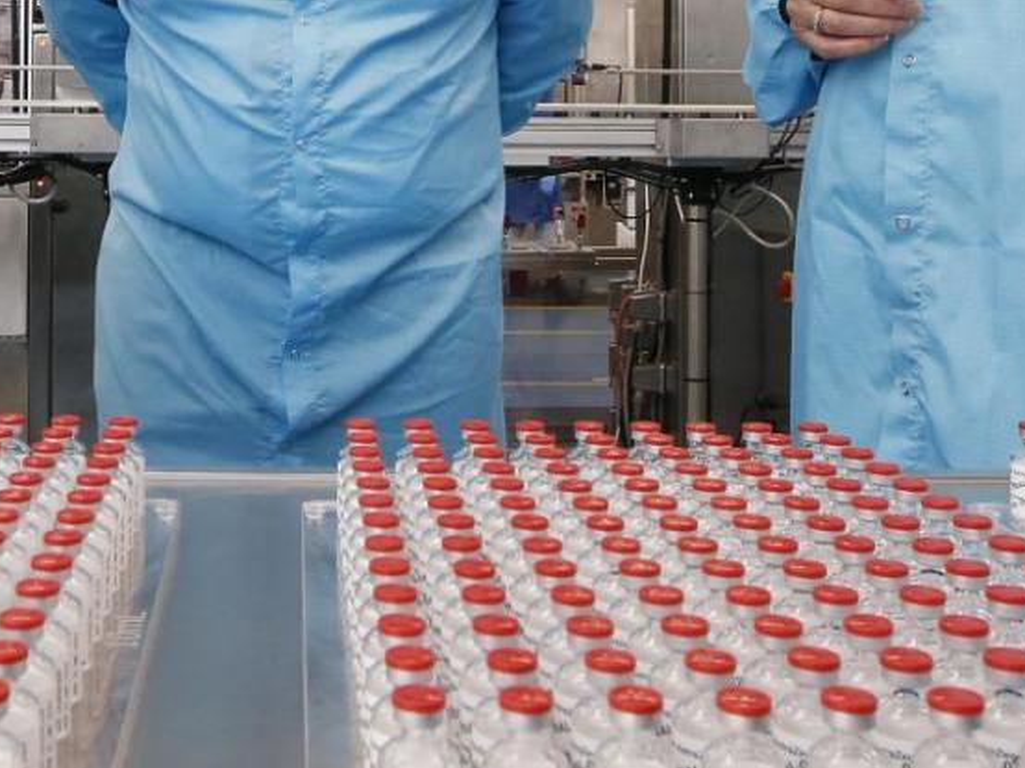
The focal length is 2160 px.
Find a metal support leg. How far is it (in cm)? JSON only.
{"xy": [696, 309], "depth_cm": 288.9}
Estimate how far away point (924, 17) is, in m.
1.688
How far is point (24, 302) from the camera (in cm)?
275.7
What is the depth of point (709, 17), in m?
2.658
